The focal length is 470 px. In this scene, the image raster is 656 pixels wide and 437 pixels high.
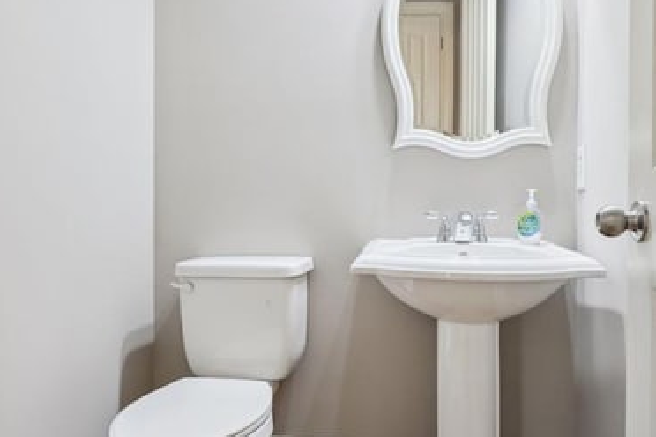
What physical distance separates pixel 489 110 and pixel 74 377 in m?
1.46

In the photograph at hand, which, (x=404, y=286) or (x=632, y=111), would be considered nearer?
(x=632, y=111)

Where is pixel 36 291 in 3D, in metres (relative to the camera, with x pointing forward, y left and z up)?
(1.23, 0.71, -0.18)

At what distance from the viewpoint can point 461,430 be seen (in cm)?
123

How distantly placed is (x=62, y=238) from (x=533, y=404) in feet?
4.93

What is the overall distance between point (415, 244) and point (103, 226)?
3.10ft

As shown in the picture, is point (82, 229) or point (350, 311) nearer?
point (82, 229)

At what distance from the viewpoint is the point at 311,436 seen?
1.66 m

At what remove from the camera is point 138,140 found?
1624 millimetres

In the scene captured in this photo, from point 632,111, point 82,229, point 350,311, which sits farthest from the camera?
point 350,311

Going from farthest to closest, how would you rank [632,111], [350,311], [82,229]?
[350,311] > [82,229] > [632,111]

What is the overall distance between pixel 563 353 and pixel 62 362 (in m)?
1.48

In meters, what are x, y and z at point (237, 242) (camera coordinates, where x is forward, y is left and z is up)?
(1.68, 0.31, -0.08)

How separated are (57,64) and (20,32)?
13cm

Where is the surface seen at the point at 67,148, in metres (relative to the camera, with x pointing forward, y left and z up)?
(1.31, 0.69, 0.19)

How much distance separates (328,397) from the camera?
1658 mm

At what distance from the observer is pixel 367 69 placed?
1589 millimetres

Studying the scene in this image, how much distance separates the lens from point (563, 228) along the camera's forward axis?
1.50 meters

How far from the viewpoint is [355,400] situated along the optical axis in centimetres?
165

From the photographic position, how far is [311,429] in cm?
167

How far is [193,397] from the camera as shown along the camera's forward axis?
50.7 inches

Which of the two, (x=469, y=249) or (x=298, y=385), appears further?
(x=298, y=385)

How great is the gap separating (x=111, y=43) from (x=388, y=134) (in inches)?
36.0
